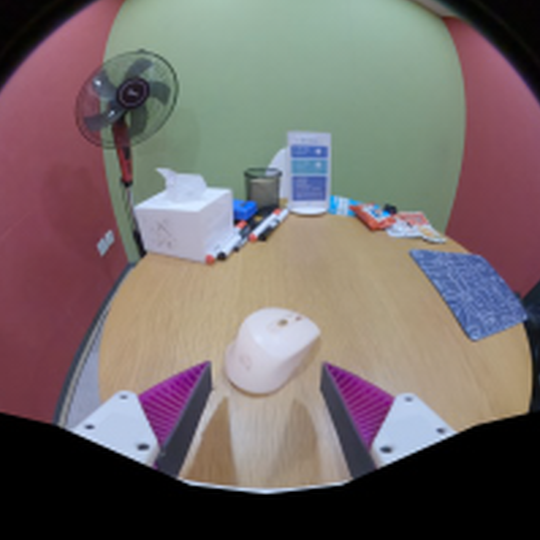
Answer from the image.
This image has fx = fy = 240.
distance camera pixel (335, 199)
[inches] roughly 25.6 inches
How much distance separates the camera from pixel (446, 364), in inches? roughly 8.6 inches
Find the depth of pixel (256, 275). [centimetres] roughly 36.2 centimetres
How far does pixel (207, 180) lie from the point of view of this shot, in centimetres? roughly 124.7 centimetres
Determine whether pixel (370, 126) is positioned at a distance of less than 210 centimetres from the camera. yes
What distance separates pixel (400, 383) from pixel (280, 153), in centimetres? roughly 107.3 centimetres
